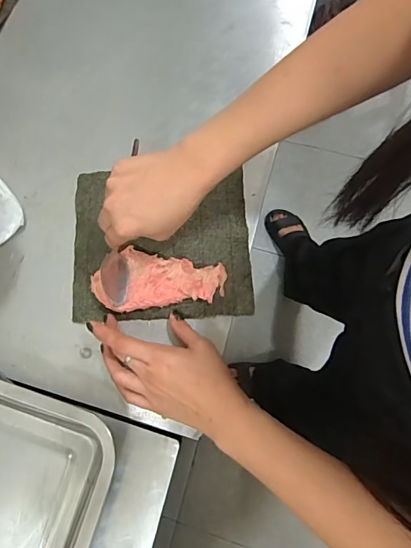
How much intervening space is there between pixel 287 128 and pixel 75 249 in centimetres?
26.1

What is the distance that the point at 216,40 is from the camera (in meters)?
0.55

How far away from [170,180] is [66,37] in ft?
1.13

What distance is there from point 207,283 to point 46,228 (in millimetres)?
198

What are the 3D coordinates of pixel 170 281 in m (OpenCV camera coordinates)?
(-0.039, 0.006, 0.433)

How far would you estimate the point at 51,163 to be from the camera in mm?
496

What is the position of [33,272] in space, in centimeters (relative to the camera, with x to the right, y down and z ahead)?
(-19.5, -0.3, 45.6)

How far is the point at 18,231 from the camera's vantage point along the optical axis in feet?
1.53

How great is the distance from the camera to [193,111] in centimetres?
52.6

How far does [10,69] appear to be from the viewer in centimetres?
52.5

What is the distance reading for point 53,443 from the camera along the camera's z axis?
414 mm

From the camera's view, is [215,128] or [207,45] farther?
[207,45]

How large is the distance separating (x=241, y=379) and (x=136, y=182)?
0.91 metres

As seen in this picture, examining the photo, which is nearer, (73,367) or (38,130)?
(73,367)

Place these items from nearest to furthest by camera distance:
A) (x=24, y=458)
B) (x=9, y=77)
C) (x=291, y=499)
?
(x=291, y=499), (x=24, y=458), (x=9, y=77)

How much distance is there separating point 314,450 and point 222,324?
155 millimetres

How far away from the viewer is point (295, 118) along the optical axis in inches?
13.23

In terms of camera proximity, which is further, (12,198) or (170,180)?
(12,198)

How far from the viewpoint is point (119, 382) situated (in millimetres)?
404

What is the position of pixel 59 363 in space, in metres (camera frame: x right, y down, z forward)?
(-0.155, 0.093, 0.431)

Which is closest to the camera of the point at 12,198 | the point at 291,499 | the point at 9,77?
the point at 291,499

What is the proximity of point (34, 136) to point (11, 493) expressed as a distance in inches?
15.90

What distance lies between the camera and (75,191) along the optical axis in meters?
0.48
